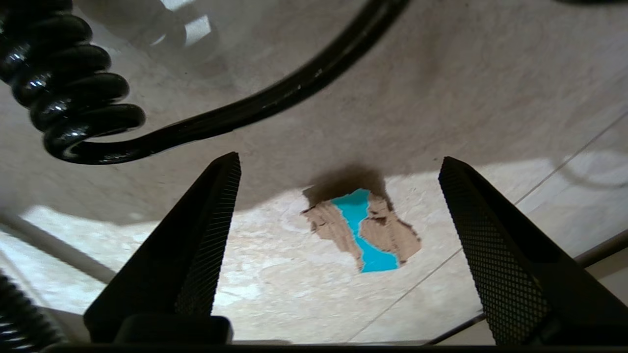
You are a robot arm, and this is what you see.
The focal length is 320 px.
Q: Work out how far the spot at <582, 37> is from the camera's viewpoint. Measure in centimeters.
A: 13.4 centimeters
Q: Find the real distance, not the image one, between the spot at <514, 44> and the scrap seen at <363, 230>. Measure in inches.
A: 5.6 inches
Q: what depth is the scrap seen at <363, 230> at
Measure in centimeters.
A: 22.9 centimeters
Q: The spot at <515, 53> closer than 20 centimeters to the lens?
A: yes
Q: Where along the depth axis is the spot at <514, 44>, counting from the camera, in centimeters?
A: 13.4 centimeters
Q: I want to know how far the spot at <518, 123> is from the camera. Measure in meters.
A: 0.169 meters
